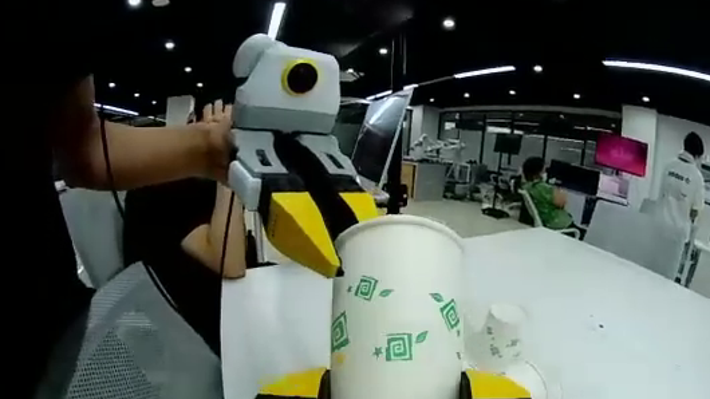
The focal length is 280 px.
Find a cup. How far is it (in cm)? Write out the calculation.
Pixel: (395, 296)
Edges: (332, 320), (461, 320)
Size in the image = 461 - 332 = 129 px
True size ≈ 5.2 cm
Distance from the camera = focal length * true size / size in the image = 280 * 5.2 / 129 = 11.3 cm
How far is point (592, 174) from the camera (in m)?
3.579
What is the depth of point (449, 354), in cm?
9.8
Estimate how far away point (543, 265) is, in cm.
71.1
